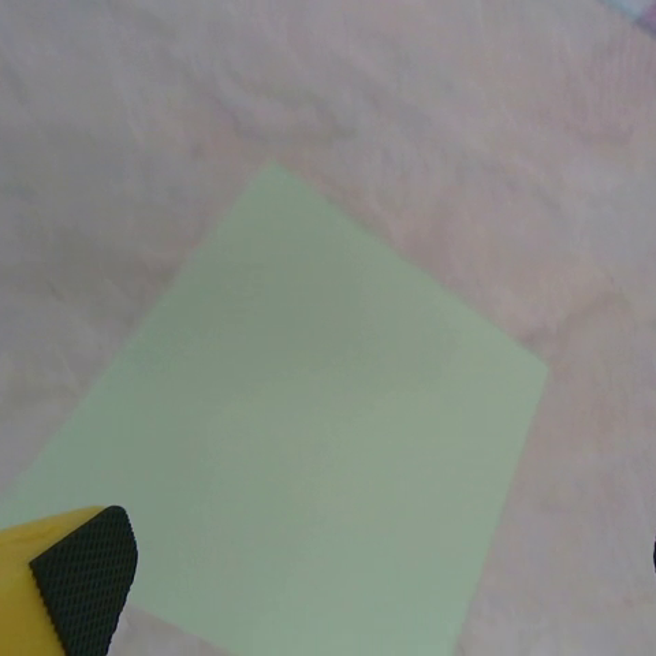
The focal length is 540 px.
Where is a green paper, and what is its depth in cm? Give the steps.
Location: (304, 431)
Edges: (130, 343), (471, 597)
Apparent span = √((471 − 130)² + (597 − 343)²) = 425 px
Physical span ≈ 18.9 cm
Distance = focal length × physical span / apparent span = 540 × 18.9 / 425 = 24.0 cm
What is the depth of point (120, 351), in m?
0.21
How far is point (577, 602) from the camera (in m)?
0.28
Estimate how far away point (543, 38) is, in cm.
38.8
